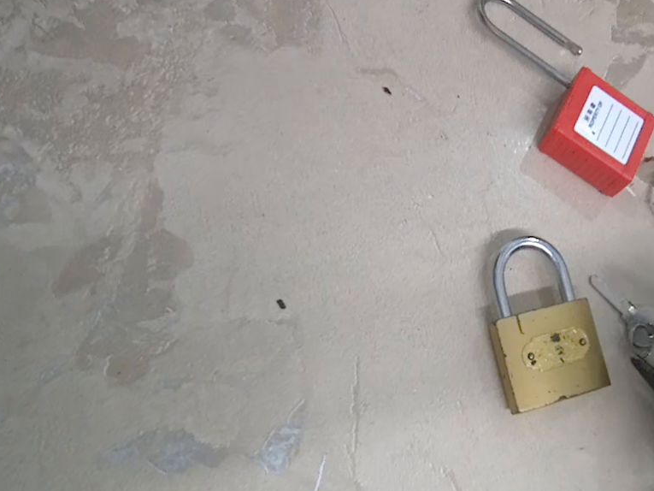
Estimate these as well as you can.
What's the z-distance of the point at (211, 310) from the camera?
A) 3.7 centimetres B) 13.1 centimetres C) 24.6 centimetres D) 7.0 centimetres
C) 24.6 centimetres
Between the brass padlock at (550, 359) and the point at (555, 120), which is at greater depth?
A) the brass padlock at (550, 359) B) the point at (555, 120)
B) the point at (555, 120)
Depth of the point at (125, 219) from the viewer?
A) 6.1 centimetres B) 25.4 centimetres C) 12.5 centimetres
B) 25.4 centimetres
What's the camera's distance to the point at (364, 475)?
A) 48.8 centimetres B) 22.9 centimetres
B) 22.9 centimetres
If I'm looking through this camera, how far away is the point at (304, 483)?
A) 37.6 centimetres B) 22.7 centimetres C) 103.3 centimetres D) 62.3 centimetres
B) 22.7 centimetres
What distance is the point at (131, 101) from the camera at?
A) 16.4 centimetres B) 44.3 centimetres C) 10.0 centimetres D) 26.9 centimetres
D) 26.9 centimetres
